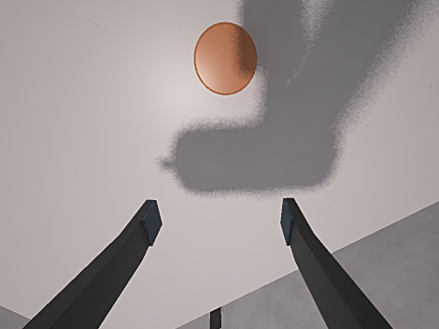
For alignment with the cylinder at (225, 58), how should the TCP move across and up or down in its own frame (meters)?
right 0.002 metres, then up 0.075 metres
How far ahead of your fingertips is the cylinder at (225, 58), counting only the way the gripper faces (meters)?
0.043 metres
